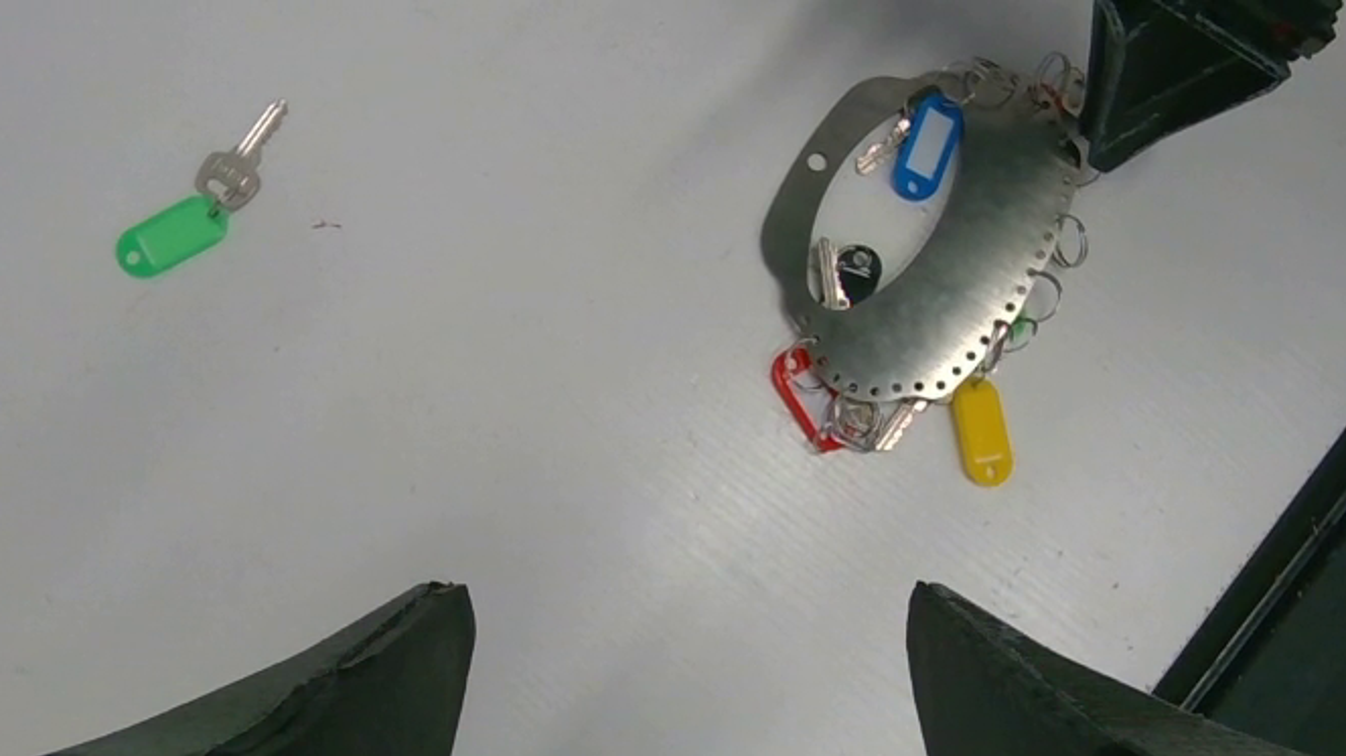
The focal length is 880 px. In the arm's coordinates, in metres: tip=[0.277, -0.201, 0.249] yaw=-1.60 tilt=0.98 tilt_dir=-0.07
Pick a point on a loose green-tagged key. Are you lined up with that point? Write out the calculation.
Loose green-tagged key: at (189, 219)
Going straight down, the gripper lands at: (657, 591)
Gap right in the picture ≈ -0.202 m
Gap up in the picture ≈ 0.155 m
Picture right, in the arm's axes = (cos(yaw), sin(yaw)) = (cos(-1.60), sin(-1.60)) = (-0.029, -1.000)
Picture up, in the arm's axes = (-sin(yaw), cos(yaw)) = (1.000, -0.029)
Move = gap right × picture right + gap up × picture up = -0.202 × (-0.029, -1.000) + 0.155 × (1.000, -0.029) = (0.161, 0.198) m
New position = tip + move = (0.277, -0.201) + (0.161, 0.198) = (0.438, -0.003) m
Distance to move = √(0.161² + 0.198²) = 0.255 m
Lined up (within 0.02 m)? 0.255 ≥ 0.02, so no
